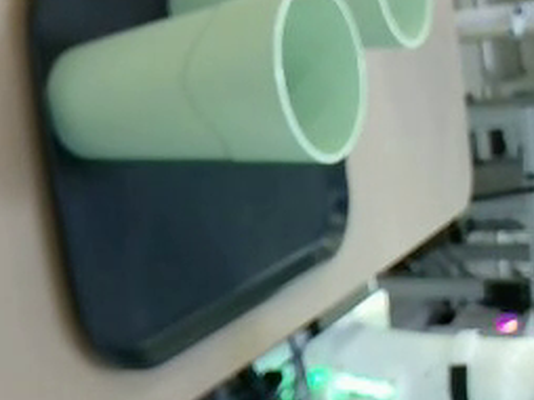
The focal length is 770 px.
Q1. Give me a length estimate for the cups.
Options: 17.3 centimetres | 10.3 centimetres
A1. 17.3 centimetres

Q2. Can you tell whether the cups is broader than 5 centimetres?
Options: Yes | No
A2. Yes

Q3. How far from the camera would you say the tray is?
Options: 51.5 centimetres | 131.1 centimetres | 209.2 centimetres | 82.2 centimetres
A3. 51.5 centimetres

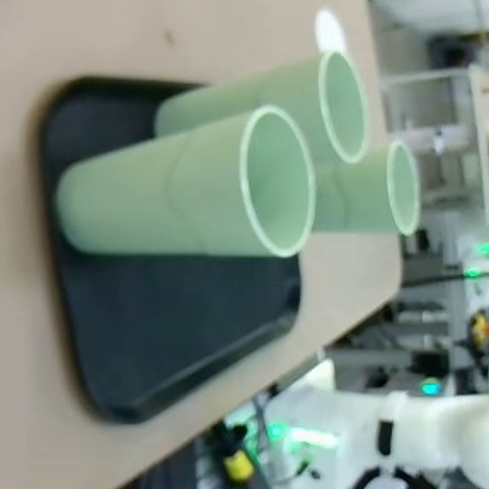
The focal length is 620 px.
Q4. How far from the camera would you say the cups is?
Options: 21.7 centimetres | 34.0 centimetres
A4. 34.0 centimetres

